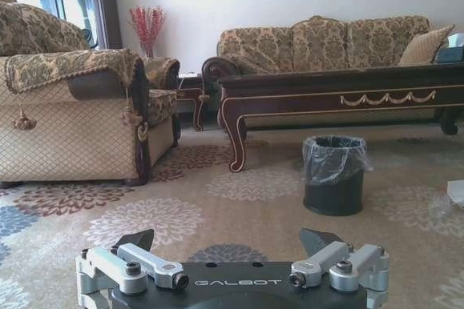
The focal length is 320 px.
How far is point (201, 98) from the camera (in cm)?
285.7
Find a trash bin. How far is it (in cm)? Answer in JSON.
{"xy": [335, 158], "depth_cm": 111.4}
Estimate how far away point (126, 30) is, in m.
3.59
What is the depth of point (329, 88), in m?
1.58
